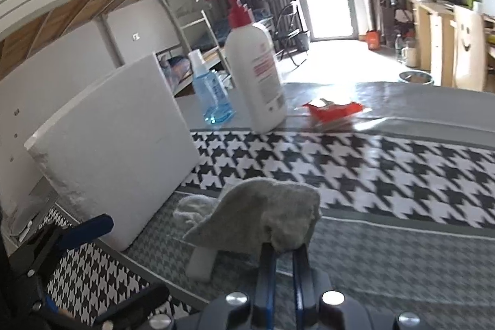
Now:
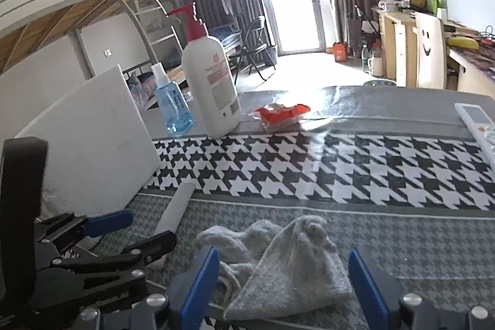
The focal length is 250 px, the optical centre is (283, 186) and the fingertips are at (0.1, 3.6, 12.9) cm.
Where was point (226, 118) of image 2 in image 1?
[272, 113]
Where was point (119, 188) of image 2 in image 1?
[157, 186]
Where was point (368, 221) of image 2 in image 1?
[428, 240]
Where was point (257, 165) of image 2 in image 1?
[309, 168]
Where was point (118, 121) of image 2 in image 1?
[155, 114]
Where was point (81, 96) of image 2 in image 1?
[114, 87]
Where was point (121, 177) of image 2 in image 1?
[160, 174]
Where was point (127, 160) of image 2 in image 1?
[165, 156]
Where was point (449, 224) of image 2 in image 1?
out of view
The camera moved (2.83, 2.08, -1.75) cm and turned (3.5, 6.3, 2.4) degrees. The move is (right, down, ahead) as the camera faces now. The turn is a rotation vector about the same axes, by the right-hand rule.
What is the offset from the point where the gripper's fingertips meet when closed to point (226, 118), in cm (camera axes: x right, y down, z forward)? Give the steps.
In image 1: (272, 113)
Lens distortion: too large to triangulate
Depth ≈ 34.4 cm
Right of the camera ≈ -8.3 cm
Down from the camera ≈ -9.7 cm
Offset = (right, down, depth) − fingertips = (-8.3, -9.7, 34.4) − (0.1, 3.6, 12.9) = (-8.4, -13.3, 21.5) cm
Between the fingers? no
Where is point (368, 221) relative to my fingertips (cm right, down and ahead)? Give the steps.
In image 1: (428, 240)
Lens distortion: too large to triangulate
Depth ≈ 20.2 cm
Right of the camera ≈ 7.2 cm
Down from the camera ≈ 2.9 cm
Offset = (right, down, depth) − fingertips = (7.2, 2.9, 20.2) − (0.1, 3.6, 12.9) = (7.1, -0.7, 7.3) cm
Between the fingers? no
